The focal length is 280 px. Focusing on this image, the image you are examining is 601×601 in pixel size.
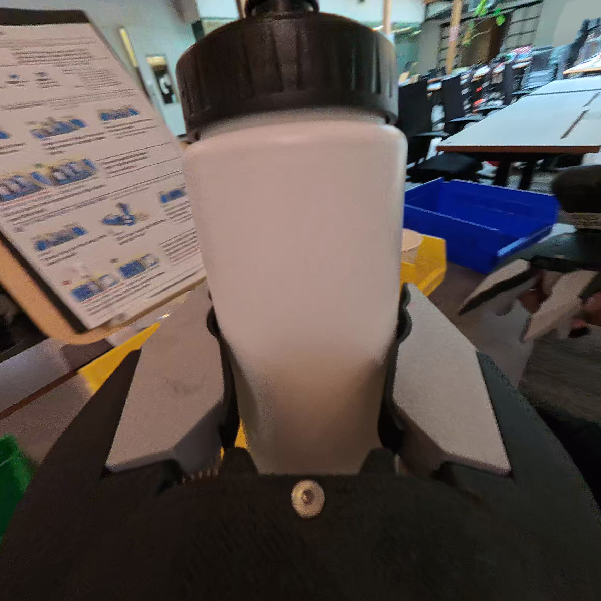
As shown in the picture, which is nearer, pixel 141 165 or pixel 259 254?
pixel 259 254

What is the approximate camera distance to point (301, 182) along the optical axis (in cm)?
6.6

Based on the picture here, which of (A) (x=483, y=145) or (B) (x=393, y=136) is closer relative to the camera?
(B) (x=393, y=136)

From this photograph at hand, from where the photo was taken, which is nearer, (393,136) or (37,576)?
(37,576)

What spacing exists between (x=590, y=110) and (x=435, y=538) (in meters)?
2.97

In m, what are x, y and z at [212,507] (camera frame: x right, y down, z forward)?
(-0.015, 0.036, 0.049)

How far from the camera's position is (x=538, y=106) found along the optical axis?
225.3 centimetres

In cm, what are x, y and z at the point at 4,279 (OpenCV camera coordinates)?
(-36.6, -2.5, 36.0)

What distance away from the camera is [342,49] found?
63 millimetres

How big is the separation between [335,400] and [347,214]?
0.196 ft

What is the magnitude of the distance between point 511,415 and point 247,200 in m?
0.08

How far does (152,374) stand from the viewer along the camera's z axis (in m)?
0.08

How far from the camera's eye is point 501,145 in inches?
56.56

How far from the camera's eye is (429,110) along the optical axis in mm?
2259

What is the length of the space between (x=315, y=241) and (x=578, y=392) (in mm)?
1550

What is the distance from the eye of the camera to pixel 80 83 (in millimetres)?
448

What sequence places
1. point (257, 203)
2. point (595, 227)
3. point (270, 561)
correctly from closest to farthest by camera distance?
point (270, 561) < point (257, 203) < point (595, 227)

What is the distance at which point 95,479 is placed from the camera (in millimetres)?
57

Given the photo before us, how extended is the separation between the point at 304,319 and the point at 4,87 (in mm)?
592

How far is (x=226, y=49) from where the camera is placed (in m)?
0.06

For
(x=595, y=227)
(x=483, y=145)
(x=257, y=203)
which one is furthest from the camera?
(x=483, y=145)

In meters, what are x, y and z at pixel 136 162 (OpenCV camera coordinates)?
(-0.262, -0.222, 0.462)

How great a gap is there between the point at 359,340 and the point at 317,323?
1.6cm
